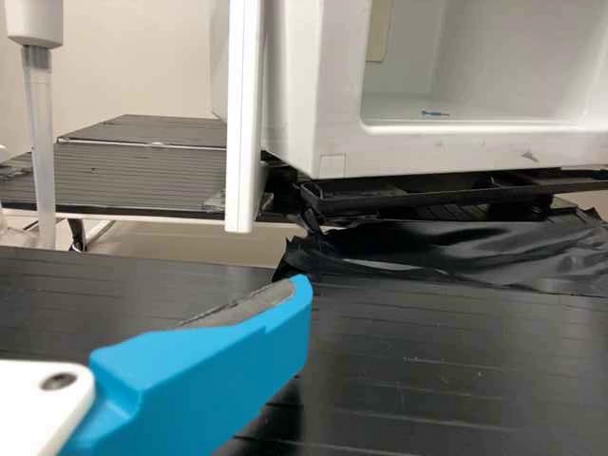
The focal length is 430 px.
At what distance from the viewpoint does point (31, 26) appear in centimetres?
27.0

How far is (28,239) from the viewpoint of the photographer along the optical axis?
1.101 feet

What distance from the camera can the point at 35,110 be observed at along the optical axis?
0.297 meters

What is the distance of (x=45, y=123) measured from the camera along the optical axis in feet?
0.990

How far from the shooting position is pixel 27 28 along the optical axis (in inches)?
10.60

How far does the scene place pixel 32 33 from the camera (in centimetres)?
27.1
